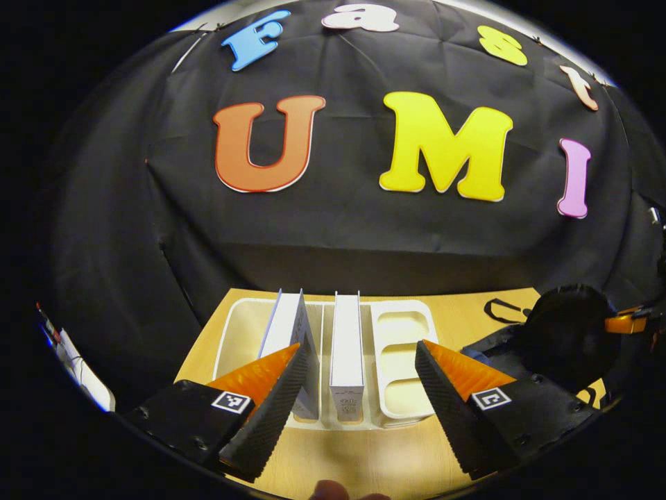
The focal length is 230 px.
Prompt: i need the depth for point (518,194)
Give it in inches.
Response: About 17.0 inches.

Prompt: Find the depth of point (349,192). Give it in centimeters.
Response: About 51.6 centimeters.

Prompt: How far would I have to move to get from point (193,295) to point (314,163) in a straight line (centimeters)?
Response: About 71.1 centimeters.

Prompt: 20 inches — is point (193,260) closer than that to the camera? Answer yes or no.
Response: No.

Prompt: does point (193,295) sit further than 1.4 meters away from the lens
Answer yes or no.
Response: No.

